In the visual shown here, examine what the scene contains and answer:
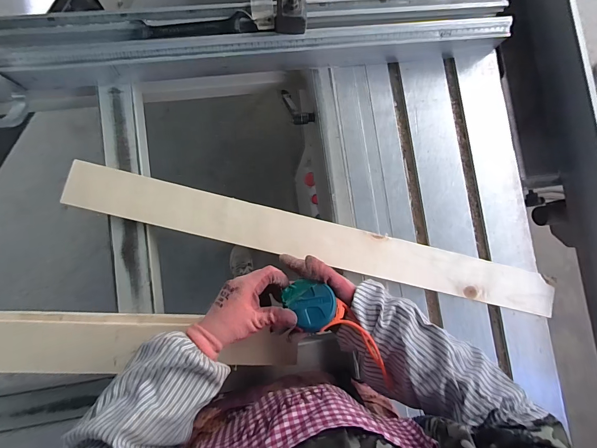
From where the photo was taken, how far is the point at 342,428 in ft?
0.84

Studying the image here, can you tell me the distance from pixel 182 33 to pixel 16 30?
23.1 centimetres

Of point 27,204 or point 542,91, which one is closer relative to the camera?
point 542,91

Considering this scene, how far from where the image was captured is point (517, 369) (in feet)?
1.74

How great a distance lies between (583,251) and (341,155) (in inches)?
17.63

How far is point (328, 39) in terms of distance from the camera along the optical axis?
49.9cm

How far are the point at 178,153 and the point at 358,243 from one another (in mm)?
993

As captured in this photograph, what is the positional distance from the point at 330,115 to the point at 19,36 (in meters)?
0.48

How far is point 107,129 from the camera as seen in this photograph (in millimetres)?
513

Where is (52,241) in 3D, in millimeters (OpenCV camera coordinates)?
(-1051, 74, 1342)

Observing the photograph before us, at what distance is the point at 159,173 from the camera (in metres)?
1.23

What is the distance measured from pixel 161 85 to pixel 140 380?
1.627 ft

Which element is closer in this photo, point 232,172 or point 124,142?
point 124,142

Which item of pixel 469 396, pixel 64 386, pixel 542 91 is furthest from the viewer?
pixel 542 91

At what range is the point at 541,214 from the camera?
2.005ft

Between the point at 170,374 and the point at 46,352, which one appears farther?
the point at 46,352

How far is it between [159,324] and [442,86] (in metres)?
0.64

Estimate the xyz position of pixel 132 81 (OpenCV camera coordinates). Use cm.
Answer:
(-27.4, -23.4, 51.6)

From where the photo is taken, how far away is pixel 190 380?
1.140 feet

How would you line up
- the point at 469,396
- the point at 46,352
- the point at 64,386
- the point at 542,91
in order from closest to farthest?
the point at 469,396 → the point at 46,352 → the point at 64,386 → the point at 542,91

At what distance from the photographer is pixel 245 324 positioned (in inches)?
15.31

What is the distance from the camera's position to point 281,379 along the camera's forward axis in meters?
0.48

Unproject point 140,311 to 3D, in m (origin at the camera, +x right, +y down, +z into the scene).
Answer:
(-0.249, 0.139, 0.496)
